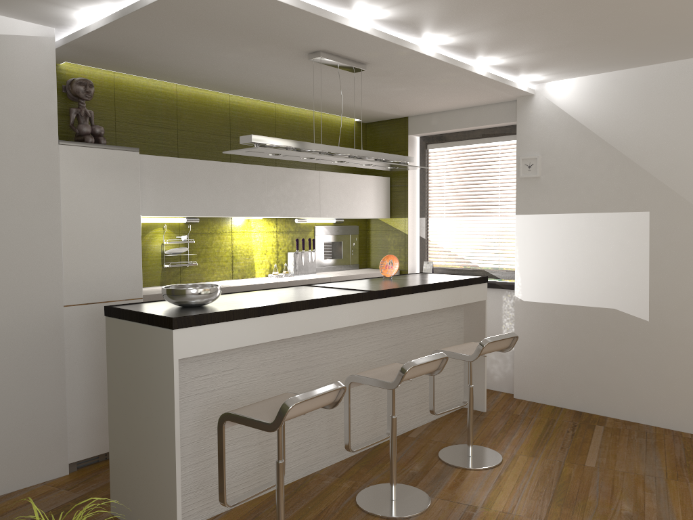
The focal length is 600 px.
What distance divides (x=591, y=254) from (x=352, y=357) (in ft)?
7.35

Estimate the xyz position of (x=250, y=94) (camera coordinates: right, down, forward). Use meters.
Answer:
(-0.81, -1.40, 5.07)

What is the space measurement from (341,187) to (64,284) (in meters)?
2.80

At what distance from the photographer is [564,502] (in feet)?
11.1

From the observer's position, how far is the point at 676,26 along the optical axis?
3.64m

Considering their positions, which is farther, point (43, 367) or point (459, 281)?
point (459, 281)

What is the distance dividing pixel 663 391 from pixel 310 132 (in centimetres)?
381

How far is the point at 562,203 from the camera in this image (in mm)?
5028

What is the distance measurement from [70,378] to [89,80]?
1.99 meters

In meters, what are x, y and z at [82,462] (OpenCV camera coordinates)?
(-1.72, 1.32, 3.91)

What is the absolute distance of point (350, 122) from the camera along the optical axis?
6.34 meters

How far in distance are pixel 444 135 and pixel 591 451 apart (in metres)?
3.30

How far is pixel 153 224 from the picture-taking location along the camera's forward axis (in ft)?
15.3

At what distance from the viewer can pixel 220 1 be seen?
297 centimetres

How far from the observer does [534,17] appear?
347 centimetres

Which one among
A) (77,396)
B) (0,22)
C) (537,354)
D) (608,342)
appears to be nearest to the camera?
(0,22)

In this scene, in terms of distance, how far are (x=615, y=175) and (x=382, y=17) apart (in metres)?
2.41

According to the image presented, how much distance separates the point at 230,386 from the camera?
3275 millimetres

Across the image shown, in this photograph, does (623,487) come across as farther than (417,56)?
No

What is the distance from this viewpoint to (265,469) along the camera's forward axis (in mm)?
3487

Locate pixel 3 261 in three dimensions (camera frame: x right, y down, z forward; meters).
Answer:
(-1.97, 0.01, 3.46)

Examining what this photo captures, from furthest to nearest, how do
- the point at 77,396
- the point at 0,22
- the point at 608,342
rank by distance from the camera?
the point at 608,342
the point at 77,396
the point at 0,22
